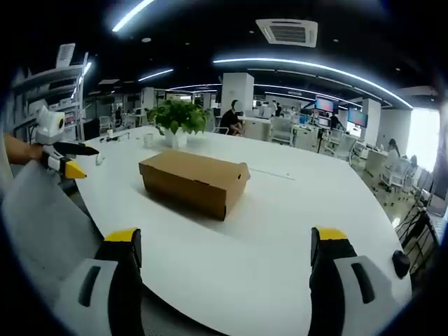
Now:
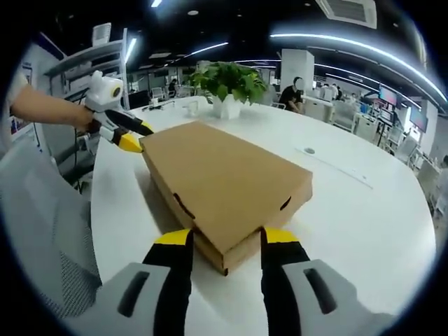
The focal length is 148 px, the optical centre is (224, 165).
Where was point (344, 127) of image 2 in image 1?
[282, 140]
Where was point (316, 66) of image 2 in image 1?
[255, 86]
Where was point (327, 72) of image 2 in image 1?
[267, 90]
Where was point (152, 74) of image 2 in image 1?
[99, 101]
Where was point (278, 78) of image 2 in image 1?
[219, 101]
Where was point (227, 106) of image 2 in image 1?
[177, 137]
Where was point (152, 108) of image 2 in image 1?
[109, 139]
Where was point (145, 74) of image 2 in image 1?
[93, 101]
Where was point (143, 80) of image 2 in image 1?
[90, 107]
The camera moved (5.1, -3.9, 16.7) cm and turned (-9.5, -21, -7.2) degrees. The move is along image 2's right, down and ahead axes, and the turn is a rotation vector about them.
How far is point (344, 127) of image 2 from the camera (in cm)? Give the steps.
In image 1: (282, 140)
Lens distortion: too large to triangulate
Depth by eye ≈ 208.7 cm
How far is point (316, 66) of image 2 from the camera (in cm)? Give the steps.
In image 1: (255, 86)
Lens distortion: too large to triangulate
Depth by eye ≈ 429.2 cm
